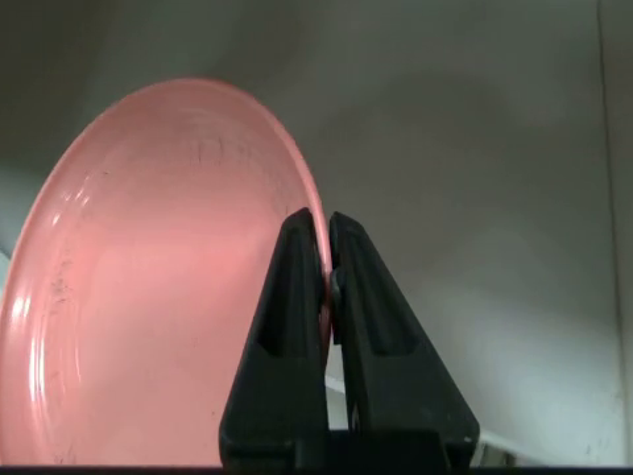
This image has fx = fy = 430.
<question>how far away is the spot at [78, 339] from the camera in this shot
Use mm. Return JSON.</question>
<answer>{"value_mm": 170}</answer>
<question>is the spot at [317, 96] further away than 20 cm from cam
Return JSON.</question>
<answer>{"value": true}</answer>
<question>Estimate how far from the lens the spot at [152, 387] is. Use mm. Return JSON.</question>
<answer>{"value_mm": 152}</answer>
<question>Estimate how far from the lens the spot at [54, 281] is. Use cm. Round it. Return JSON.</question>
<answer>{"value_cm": 18}</answer>
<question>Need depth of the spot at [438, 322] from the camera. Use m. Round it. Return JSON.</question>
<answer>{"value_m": 0.25}</answer>
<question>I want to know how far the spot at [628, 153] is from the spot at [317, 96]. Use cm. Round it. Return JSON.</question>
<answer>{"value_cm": 23}</answer>
